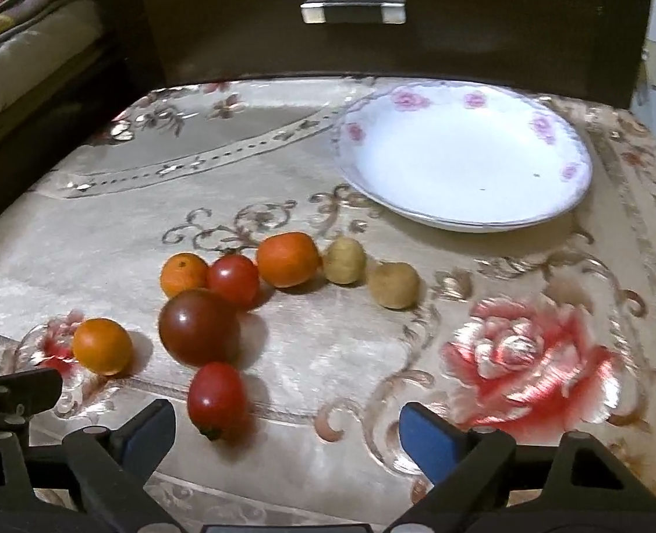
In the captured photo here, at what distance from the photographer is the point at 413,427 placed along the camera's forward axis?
115mm

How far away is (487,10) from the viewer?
303 millimetres

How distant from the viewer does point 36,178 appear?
33.8cm

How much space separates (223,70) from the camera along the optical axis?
0.41 meters

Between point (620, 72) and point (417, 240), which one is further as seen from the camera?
point (620, 72)

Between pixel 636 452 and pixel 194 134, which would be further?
pixel 194 134

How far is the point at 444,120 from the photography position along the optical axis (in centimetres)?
32.0

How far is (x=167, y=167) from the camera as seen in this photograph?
336 millimetres

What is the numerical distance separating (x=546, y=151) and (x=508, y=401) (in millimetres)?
190

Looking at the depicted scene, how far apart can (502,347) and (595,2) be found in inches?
12.15

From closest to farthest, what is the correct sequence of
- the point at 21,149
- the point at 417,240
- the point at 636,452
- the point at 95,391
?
the point at 636,452, the point at 95,391, the point at 417,240, the point at 21,149

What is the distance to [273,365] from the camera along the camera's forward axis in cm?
20.6

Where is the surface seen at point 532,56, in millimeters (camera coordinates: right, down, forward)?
(184, -189, 320)

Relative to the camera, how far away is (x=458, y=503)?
0.06 metres

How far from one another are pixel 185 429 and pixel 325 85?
1.063ft

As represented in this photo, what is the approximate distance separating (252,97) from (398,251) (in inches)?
9.34

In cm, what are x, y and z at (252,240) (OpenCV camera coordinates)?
(-4.7, -1.7, 26.8)

